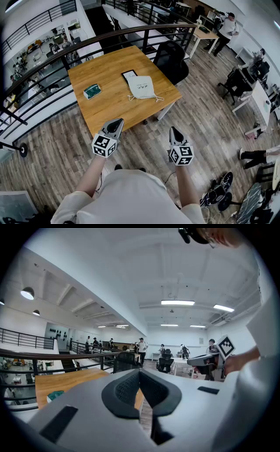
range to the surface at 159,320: 5.24 metres
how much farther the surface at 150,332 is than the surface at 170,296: 3.39 metres
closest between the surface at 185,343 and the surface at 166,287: The surface at 166,287
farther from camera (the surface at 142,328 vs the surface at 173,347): The surface at 173,347
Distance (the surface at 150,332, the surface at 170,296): 3.73 metres
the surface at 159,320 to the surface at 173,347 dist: 2.67 metres
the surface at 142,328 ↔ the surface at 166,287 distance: 2.87 metres
